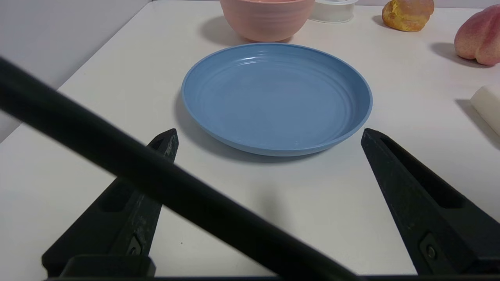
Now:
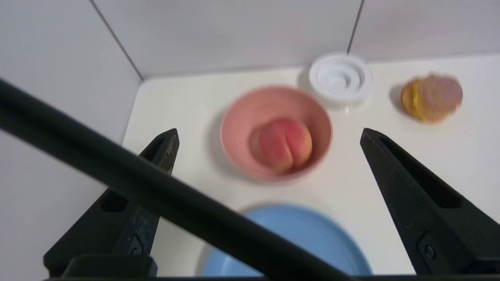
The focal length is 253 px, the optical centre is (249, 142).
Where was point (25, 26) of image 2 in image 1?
out of view
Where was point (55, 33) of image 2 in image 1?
out of view
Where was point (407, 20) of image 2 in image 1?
out of view
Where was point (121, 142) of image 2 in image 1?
[122, 29]
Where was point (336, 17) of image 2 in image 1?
out of view
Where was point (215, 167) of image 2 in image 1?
[211, 45]
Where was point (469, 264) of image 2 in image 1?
on the gripper
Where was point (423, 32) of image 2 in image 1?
out of view
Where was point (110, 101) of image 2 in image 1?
out of view
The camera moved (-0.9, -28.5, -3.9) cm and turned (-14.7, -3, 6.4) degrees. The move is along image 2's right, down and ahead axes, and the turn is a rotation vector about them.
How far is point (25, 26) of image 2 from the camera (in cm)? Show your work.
Same point in image 1: out of view, so can't triangulate
Depth by eye ≈ 28.2 cm
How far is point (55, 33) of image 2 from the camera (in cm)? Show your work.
Same point in image 1: out of view, so can't triangulate
Depth by eye ≈ 31.8 cm
